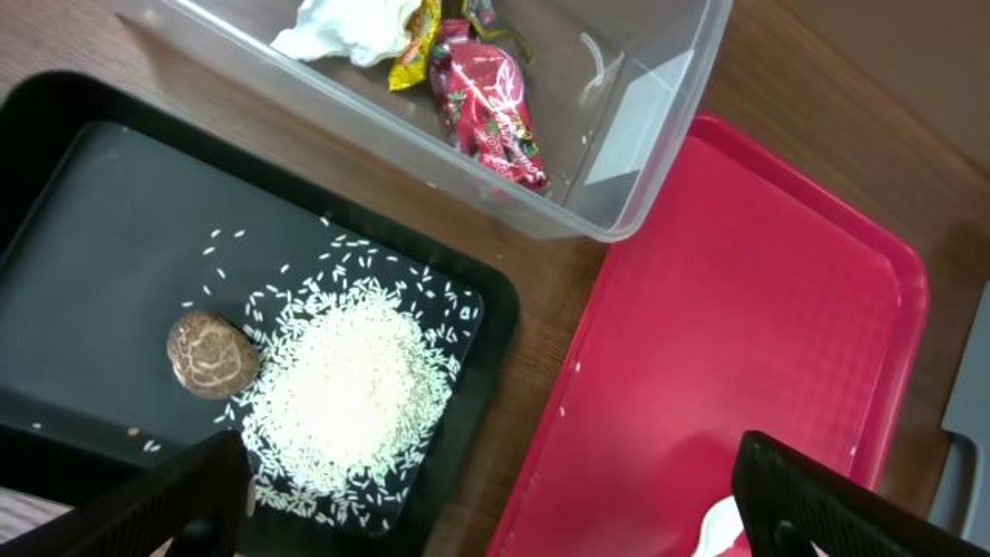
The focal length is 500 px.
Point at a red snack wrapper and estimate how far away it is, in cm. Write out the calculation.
Position in the image: (475, 75)
Endpoints: (444, 118), (522, 99)
Apparent size = √((522 - 444)² + (118 - 99)²) = 80 px
Actual size ≈ 4.9 cm
Distance = focal length × actual size / apparent size = 500 × 4.9 / 80 = 30.6 cm
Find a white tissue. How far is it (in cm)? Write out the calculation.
Position in the image: (345, 28)
Endpoints: (280, 33), (409, 33)
Apparent size = 409 - 280 = 129 px
Actual size ≈ 7.3 cm
Distance = focal length × actual size / apparent size = 500 × 7.3 / 129 = 28.3 cm
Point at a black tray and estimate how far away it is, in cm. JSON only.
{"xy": [64, 240], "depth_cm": 26.3}
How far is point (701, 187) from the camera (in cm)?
38.2
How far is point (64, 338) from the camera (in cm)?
26.1
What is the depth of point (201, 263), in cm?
28.0
